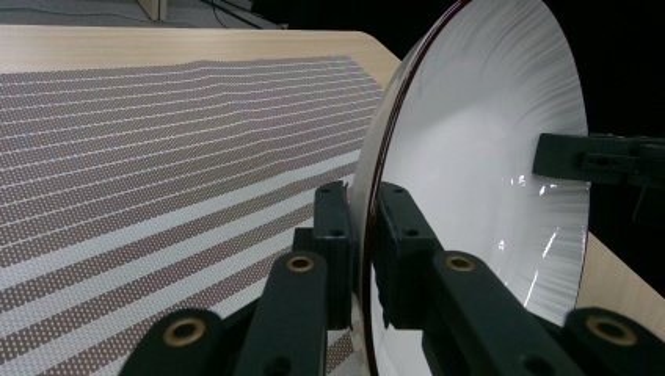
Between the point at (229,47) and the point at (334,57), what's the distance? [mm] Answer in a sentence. The distance from the point at (229,47) to the point at (334,57) is 145 mm.
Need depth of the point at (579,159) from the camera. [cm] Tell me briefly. The point at (579,159) sits 18.2 cm from the camera.
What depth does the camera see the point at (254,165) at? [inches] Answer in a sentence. The z-distance from the camera to the point at (254,165) is 10.8 in.
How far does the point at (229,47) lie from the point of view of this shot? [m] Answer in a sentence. The distance between the lens and the point at (229,47) is 0.372 m.
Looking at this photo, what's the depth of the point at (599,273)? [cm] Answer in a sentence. The range from the camera to the point at (599,273) is 37.9 cm.
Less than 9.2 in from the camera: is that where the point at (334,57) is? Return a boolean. False
